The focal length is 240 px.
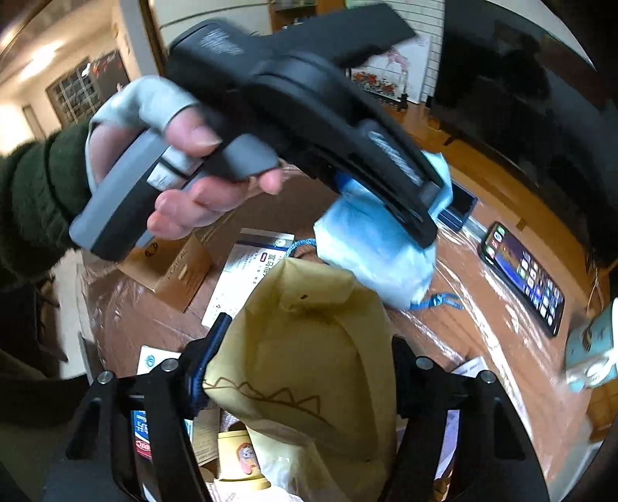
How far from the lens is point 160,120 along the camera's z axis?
0.065 m

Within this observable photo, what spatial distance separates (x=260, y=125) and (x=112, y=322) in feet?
0.865

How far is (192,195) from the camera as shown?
0.099 m

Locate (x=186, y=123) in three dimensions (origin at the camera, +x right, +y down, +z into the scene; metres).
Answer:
(-0.039, -0.048, 0.066)

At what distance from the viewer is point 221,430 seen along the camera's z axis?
0.482ft

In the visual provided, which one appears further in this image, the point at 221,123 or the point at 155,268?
the point at 155,268

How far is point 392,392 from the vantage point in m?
0.067

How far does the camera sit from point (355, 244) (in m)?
0.152

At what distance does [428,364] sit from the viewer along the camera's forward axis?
72mm

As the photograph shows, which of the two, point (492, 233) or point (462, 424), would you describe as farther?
point (492, 233)

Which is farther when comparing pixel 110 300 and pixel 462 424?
pixel 110 300

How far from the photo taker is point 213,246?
0.243 metres

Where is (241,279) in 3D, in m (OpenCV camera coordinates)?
(-0.048, 0.017, 0.200)

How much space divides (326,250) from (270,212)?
0.118m

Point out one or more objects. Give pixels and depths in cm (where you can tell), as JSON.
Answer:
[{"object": "medicine boxes", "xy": [251, 270], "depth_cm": 20.4}, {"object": "yellow bag", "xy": [309, 348]}]

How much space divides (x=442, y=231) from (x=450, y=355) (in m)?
0.132

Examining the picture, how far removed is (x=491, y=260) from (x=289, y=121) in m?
0.250

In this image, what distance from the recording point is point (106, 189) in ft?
0.272
